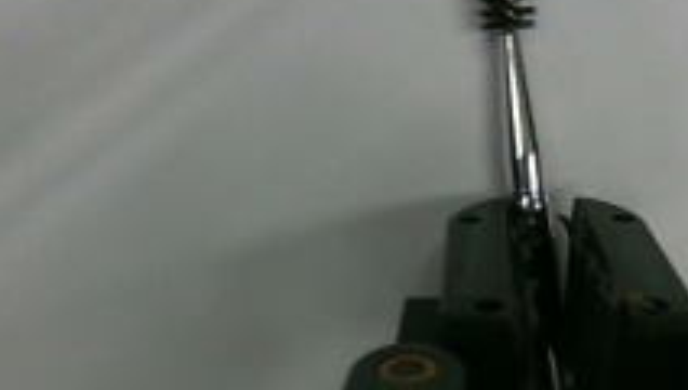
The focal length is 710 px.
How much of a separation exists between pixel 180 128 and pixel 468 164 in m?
0.042

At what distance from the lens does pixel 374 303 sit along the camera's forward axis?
0.107m

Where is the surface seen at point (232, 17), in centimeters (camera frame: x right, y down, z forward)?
(-1.5, -2.4, 10.4)

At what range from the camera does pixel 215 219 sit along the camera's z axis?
10.7 cm

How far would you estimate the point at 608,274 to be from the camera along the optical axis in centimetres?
7.5

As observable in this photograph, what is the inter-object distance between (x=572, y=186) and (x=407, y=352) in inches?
1.89

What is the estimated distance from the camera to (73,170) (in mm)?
108

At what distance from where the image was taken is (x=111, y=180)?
10.8 centimetres

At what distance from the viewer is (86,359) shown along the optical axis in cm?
11.1

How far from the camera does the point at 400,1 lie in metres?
0.102

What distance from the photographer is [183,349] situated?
11.0 cm

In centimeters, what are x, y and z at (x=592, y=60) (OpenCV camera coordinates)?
(3.7, -2.0, 10.1)

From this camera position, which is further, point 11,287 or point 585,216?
point 11,287

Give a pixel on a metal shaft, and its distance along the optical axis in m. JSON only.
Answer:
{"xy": [520, 141], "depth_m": 0.103}
